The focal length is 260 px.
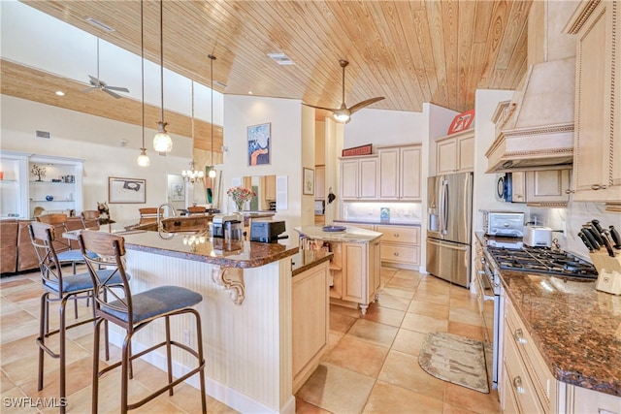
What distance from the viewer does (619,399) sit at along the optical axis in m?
0.69

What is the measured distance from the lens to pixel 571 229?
7.34 feet

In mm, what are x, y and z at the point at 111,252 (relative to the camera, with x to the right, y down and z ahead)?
(-1007, 230, 1312)

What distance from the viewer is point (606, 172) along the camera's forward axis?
3.64 feet

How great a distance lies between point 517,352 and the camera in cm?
121

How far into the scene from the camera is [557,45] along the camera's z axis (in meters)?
1.69

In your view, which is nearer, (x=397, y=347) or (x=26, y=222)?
(x=397, y=347)

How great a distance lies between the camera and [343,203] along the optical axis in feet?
20.3

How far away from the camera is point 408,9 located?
2400 millimetres

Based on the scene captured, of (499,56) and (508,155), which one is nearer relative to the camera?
(508,155)

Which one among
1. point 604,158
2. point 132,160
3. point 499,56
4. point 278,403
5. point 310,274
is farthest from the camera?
point 132,160

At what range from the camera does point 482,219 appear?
3.83m

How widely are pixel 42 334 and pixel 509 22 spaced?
4.64m

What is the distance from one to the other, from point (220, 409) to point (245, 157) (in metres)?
5.61

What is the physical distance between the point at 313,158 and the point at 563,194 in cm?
474

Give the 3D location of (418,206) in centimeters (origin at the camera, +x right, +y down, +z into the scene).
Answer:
(226, -2, 543)

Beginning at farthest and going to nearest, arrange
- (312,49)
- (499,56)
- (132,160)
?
(132,160) > (312,49) > (499,56)

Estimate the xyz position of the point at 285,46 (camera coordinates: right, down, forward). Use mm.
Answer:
(-333, -2170, 3502)

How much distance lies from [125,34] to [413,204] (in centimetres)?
572

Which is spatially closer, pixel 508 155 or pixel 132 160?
pixel 508 155

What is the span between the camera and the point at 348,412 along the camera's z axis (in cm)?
172

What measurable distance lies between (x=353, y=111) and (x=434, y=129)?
191cm

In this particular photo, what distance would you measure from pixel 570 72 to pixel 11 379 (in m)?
4.49
